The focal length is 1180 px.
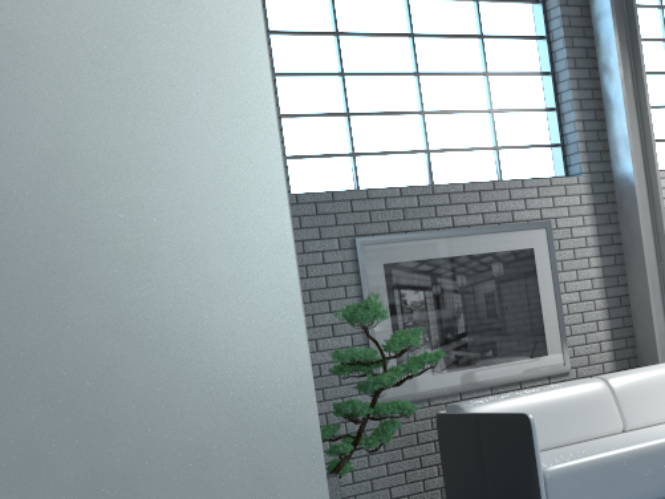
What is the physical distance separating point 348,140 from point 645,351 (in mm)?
2454

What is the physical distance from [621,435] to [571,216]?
1780 millimetres

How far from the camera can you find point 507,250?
7.52 m

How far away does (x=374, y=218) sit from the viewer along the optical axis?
280 inches

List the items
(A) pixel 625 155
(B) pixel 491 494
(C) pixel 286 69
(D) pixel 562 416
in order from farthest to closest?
(A) pixel 625 155 → (C) pixel 286 69 → (D) pixel 562 416 → (B) pixel 491 494

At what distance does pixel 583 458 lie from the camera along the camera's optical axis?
5.92m

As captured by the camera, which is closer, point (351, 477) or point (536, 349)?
point (351, 477)

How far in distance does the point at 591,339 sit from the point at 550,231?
0.78m

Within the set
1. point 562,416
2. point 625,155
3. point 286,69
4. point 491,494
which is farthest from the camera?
point 625,155

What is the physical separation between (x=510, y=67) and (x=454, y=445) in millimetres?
2853

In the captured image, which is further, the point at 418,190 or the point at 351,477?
the point at 418,190

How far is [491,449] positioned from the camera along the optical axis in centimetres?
607

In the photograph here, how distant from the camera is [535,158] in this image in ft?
26.2

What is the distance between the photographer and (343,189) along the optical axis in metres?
7.25

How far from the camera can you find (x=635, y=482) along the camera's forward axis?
6034 millimetres

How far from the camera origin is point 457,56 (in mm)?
7768

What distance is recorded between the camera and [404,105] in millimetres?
7529

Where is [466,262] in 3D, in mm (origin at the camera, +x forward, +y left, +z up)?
(7353, -843, -79)

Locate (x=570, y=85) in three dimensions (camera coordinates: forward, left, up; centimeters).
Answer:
(795, -162, 111)

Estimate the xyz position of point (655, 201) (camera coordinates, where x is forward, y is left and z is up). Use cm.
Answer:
(786, -219, 33)

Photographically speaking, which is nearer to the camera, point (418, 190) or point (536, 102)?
point (418, 190)

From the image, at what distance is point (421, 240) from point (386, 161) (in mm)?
576

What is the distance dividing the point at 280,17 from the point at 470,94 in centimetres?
140
